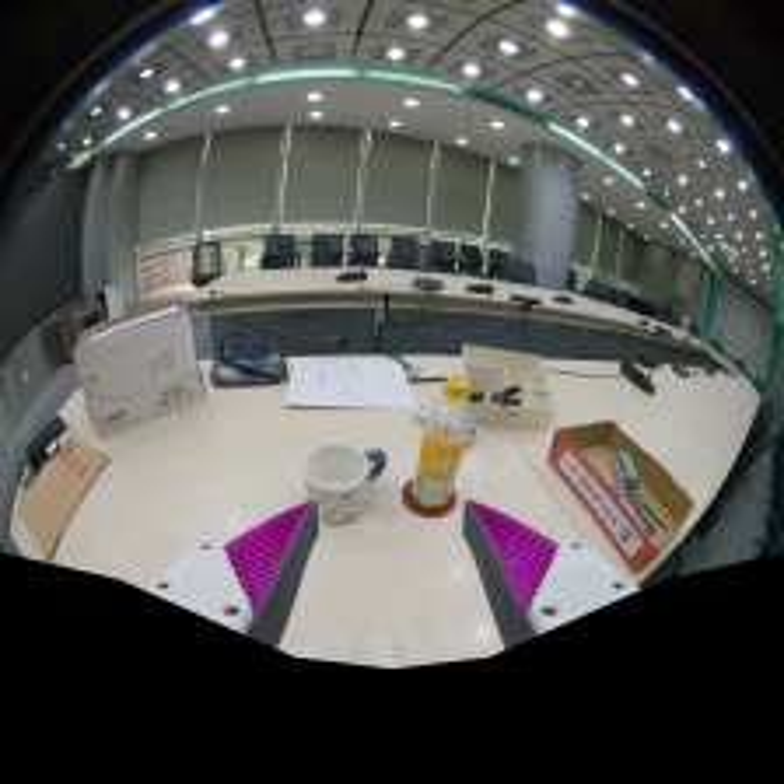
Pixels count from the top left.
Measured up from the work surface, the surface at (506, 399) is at eight centimetres.
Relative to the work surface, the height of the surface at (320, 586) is zero centimetres.
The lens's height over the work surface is thirty-eight centimetres.
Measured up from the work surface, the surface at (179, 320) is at twenty-one centimetres.
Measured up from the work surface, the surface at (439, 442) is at fourteen centimetres.
